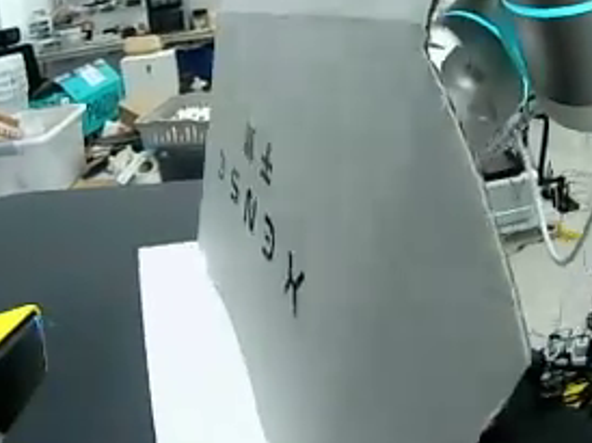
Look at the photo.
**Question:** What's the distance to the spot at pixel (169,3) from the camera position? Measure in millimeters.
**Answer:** 4047 mm

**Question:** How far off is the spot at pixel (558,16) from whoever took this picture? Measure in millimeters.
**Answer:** 256 mm

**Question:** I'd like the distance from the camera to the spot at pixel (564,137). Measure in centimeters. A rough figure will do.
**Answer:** 301 cm

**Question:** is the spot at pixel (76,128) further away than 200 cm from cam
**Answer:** No

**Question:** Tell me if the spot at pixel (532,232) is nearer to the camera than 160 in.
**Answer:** Yes

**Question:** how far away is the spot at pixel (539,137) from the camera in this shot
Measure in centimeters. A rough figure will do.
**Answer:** 259 cm

